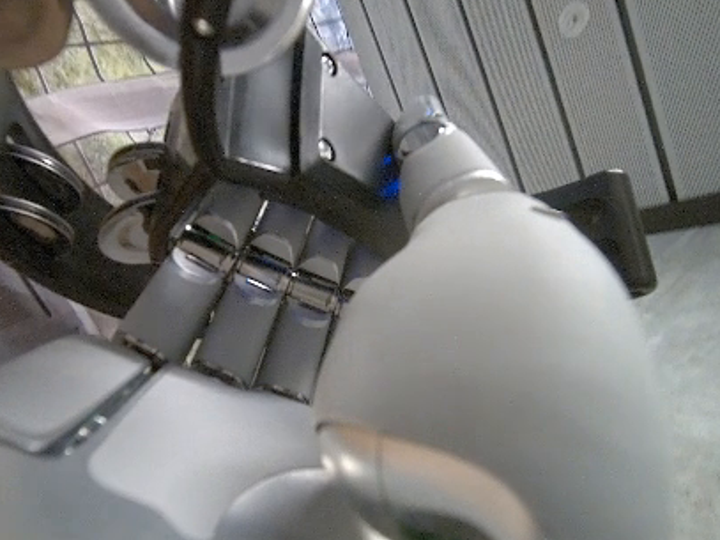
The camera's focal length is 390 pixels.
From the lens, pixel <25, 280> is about 0.454 metres away.
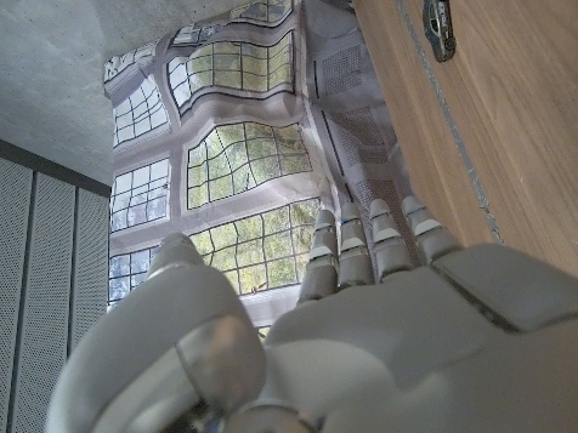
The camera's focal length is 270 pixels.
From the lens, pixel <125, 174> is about 0.838 metres away.
